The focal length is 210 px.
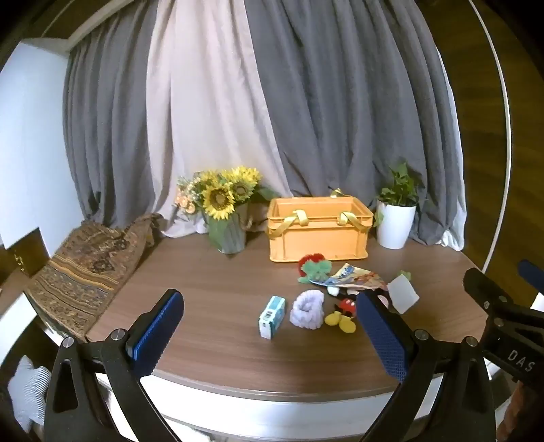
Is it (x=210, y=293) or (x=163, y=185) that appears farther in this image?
(x=163, y=185)

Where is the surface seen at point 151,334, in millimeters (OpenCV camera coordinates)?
(-48, 42, 68)

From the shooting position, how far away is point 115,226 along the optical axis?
81.5 centimetres

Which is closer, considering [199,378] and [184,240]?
[199,378]

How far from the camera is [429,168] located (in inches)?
21.14

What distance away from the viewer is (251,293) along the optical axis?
49.6 cm

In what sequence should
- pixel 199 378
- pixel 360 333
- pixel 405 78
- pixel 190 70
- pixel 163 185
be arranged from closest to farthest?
pixel 199 378 → pixel 360 333 → pixel 405 78 → pixel 190 70 → pixel 163 185

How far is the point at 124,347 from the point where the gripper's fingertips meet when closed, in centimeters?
9.3

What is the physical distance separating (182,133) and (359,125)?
60.7 centimetres

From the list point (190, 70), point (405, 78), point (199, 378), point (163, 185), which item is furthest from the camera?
point (163, 185)

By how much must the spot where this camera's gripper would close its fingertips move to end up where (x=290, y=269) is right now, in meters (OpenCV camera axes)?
(0.058, 0.071, 0.444)

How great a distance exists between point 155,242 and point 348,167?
816mm

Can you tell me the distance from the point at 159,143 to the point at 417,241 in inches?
40.71

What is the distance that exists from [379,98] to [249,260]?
0.718 meters

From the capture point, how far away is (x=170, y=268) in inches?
24.13

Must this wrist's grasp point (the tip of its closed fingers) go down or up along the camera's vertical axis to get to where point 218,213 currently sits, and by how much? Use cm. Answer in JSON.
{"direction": "up", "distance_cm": 8.3}

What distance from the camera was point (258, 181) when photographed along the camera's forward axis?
29.02 inches

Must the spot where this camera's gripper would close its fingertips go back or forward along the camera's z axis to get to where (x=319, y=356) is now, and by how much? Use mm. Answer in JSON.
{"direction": "forward", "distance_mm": 188}

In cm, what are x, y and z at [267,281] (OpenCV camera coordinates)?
(-0.6, 13.0, 53.3)

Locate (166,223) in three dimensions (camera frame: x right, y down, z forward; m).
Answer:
(-0.440, -0.034, 0.814)

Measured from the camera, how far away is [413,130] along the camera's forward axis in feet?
1.690

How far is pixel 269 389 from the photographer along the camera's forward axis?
26.6cm

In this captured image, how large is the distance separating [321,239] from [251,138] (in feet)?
1.306

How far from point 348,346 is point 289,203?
0.491m

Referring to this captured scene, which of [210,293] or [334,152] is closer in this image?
[210,293]

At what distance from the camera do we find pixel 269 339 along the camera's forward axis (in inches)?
14.33

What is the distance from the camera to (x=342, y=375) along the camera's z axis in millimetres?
274
